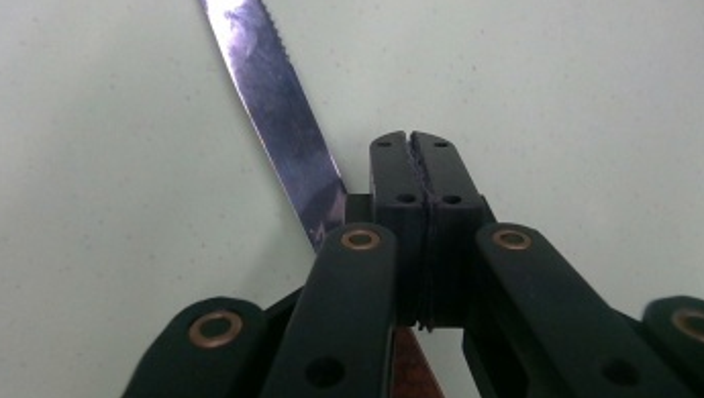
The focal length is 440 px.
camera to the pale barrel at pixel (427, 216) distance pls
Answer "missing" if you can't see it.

missing

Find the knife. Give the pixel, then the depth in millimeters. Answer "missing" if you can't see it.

(274, 96), 115 mm

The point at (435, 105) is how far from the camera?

Measured from the camera, the point at (435, 105) is 123 mm away.

